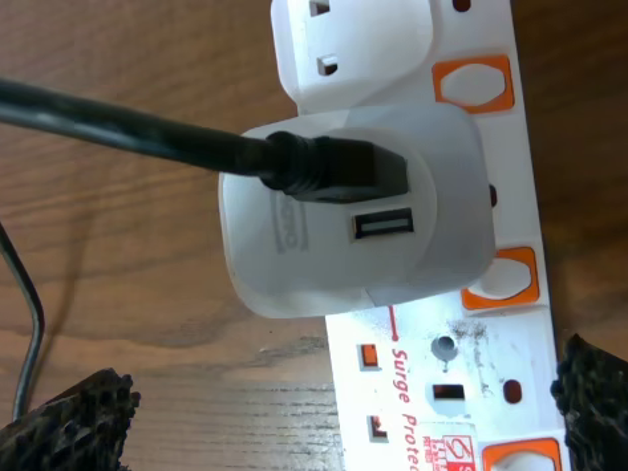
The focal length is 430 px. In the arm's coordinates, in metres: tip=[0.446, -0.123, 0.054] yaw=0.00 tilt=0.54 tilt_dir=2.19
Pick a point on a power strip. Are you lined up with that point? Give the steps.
Power strip: at (445, 357)
Spot straight below the gripper: (367, 352)
Offset right in the picture: about 0.023 m
Offset up in the picture: about 0.000 m
Picture right, in the arm's axes = (cos(yaw), sin(yaw)) = (cos(0.00), sin(0.00)) = (1.000, 0.000)
Picture up, in the arm's axes = (-sin(yaw), cos(yaw)) = (0.000, 1.000)
Move = offset right * picture right + offset up * picture up = 0.023 * (1.000, 0.000) + 0.000 * (0.000, 1.000) = (0.023, 0.000) m
New position = tip + move = (0.446, -0.123) + (0.023, 0.000) = (0.469, -0.123) m
Length of the move = sqrt(0.023^2 + 0.000^2) = 0.023 m
Lined up (within 0.02 m)? 0.023 >= 0.02, so no
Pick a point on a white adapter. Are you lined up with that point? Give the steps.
White adapter: at (324, 259)
Spot straight below the gripper: (367, 352)
Offset right in the picture: about -0.001 m
Offset up in the picture: about 0.030 m
Picture right, in the arm's axes = (cos(yaw), sin(yaw)) = (cos(0.00), sin(0.00)) = (1.000, 0.000)
Picture up, in the arm's axes = (-sin(yaw), cos(yaw)) = (0.000, 1.000)
Move = offset right * picture right + offset up * picture up = -0.001 * (1.000, 0.000) + 0.030 * (0.000, 1.000) = (-0.001, 0.030) m
New position = tip + move = (0.446, -0.123) + (-0.001, 0.030) = (0.445, -0.093) m
Length of the move = sqrt((-0.001)^2 + 0.030^2) = 0.030 m
Lined up (within 0.02 m)? 0.030 >= 0.02, so no
